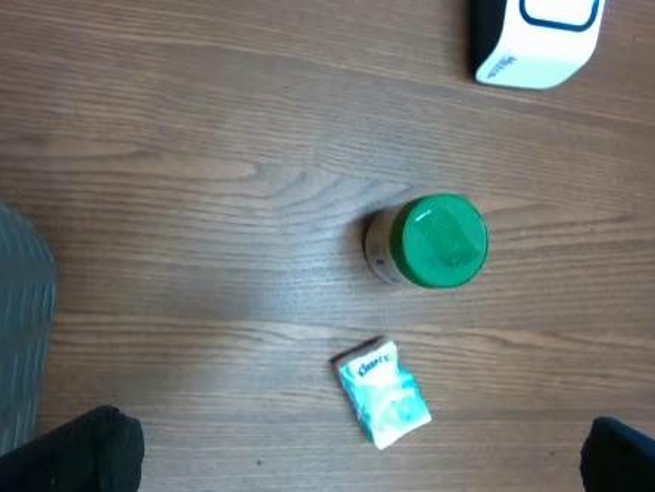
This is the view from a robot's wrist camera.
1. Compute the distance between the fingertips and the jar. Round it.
About 9 inches
